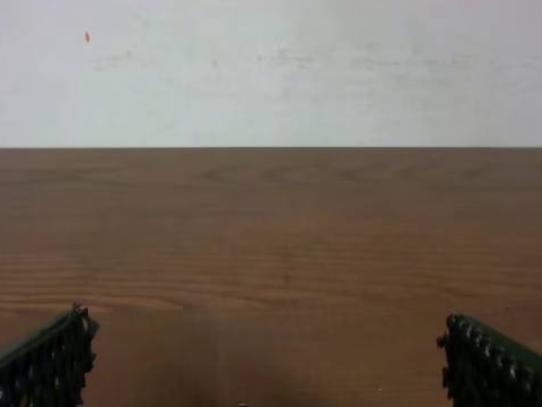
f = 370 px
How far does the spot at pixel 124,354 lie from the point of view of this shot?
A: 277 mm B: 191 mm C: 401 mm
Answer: A
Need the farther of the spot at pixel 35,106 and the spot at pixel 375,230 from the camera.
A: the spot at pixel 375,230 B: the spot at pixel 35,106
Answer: B
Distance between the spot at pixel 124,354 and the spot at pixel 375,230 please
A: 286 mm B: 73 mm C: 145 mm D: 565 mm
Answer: A
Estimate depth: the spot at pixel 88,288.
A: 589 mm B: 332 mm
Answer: B
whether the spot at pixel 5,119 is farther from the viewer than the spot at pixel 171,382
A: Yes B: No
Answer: A
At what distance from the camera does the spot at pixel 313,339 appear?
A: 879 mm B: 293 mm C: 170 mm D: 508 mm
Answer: B
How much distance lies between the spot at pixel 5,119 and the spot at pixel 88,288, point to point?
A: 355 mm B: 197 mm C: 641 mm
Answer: A
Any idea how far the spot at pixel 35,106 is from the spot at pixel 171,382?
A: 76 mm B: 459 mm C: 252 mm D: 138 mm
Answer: B
